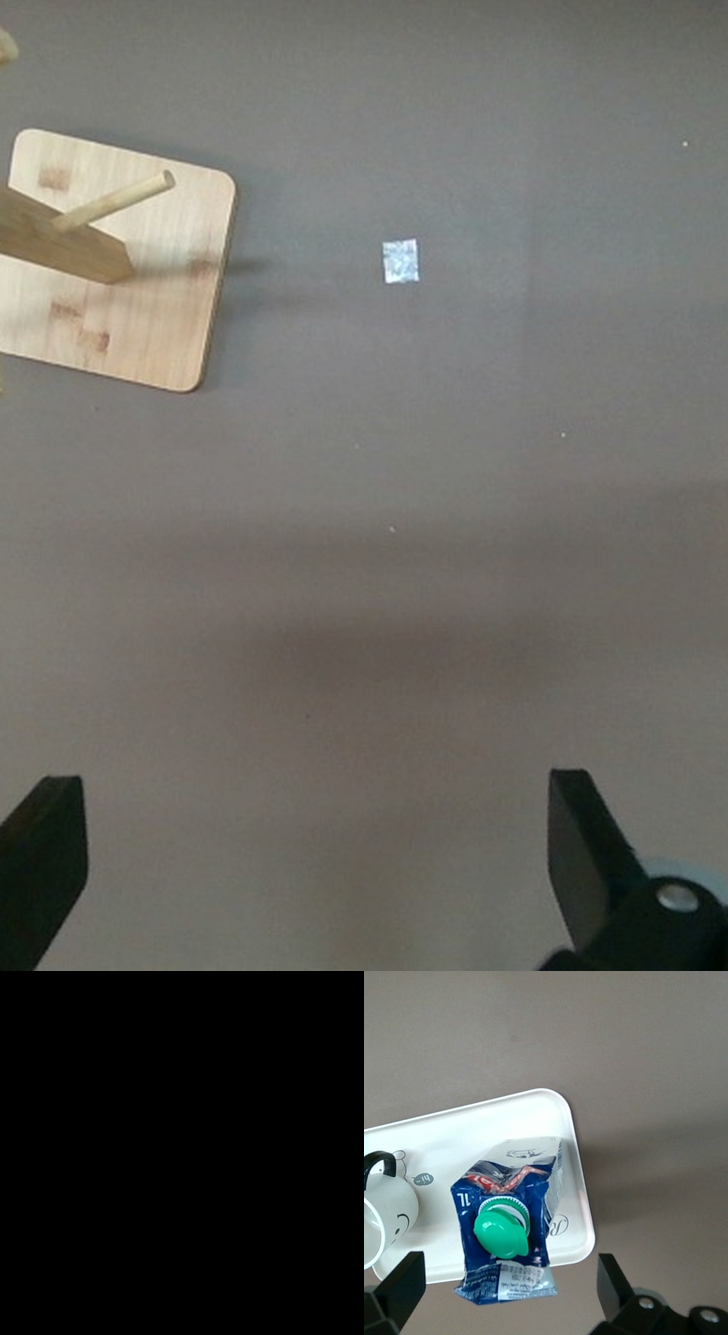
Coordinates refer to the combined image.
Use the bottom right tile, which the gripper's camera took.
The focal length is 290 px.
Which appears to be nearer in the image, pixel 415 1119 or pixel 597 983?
pixel 597 983

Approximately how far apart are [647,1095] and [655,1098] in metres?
0.01

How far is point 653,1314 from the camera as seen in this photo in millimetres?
100

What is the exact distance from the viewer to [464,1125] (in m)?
0.35

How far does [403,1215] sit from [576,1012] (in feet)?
0.99

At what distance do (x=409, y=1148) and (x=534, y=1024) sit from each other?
8.46 inches

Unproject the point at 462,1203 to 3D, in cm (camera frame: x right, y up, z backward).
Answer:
(-5.0, -3.0, -17.2)

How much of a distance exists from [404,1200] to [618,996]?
33.5 centimetres

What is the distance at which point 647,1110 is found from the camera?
0.34 m

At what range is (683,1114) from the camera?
340 mm

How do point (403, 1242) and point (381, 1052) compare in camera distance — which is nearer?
point (381, 1052)

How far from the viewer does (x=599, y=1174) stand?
0.36m

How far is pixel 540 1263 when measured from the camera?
164mm

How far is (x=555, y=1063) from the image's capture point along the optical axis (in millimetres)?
338

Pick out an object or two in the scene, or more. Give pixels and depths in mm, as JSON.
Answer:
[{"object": "milk", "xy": [507, 1229], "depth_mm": 157}]

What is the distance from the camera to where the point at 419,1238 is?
384 mm

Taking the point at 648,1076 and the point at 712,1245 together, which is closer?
the point at 648,1076

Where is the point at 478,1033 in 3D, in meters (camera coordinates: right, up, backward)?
(-0.079, 0.139, -0.337)
